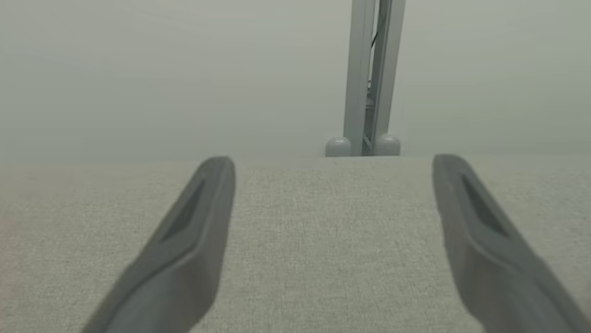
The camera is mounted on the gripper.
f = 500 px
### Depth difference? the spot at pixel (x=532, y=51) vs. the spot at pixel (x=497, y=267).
59.6 centimetres.

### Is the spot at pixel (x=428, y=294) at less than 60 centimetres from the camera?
Yes.

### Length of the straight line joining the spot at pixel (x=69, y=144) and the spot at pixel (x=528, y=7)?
65.5 centimetres.

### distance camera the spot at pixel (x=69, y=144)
71.9 centimetres.

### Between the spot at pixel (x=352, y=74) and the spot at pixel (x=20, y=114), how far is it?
44.4 centimetres.

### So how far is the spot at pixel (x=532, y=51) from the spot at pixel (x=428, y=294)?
51.3 centimetres.

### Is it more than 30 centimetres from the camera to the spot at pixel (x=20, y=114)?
Yes.

